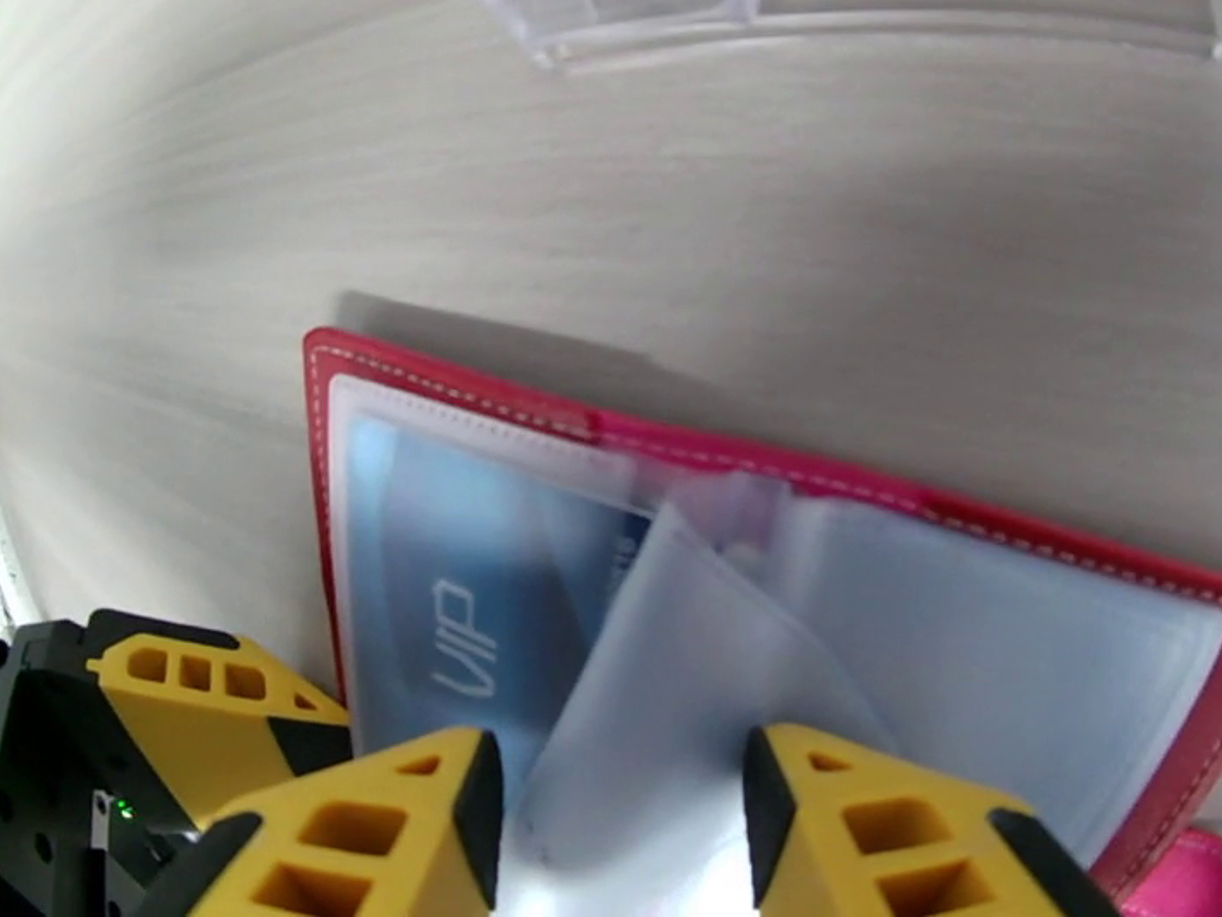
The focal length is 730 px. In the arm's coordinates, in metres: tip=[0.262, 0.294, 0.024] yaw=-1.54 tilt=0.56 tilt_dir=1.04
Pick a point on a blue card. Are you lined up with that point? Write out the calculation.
Blue card: pixel (450, 612)
Spot straight below the gripper: (650, 763)
Error right in the picture ≈ -0.034 m
Error up in the picture ≈ 0.015 m
Picture right, in the arm's axes = (cos(yaw), sin(yaw)) = (cos(-1.54), sin(-1.54)) = (0.031, -1.000)
Picture up, in the arm's axes = (-sin(yaw), cos(yaw)) = (1.000, 0.031)
Move = error right × picture right + error up × picture up = -0.034 × (0.031, -1.000) + 0.015 × (1.000, 0.031) = (0.014, 0.034) m
New position = tip + move = (0.262, 0.294) + (0.014, 0.034) = (0.276, 0.328) m
Length of the move = √(0.014² + 0.034²) = 0.037 m
Lined up (within 0.02 m)? 0.037 ≥ 0.02, so no
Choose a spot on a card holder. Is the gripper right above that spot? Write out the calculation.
Card holder: pixel (519, 405)
Spot straight below the gripper: (650, 763)
Error right in the picture ≈ -0.024 m
Error up in the picture ≈ 0.047 m
Picture right, in the arm's axes = (cos(yaw), sin(yaw)) = (cos(-1.54), sin(-1.54)) = (0.031, -1.000)
Picture up, in the arm's axes = (-sin(yaw), cos(yaw)) = (1.000, 0.031)
Move = error right × picture right + error up × picture up = -0.024 × (0.031, -1.000) + 0.047 × (1.000, 0.031) = (0.046, 0.025) m
New position = tip + move = (0.262, 0.294) + (0.046, 0.025) = (0.308, 0.319) m
Length of the move = √(0.046² + 0.025²) = 0.052 m
Lined up (within 0.02 m)? 0.052 ≥ 0.02, so no
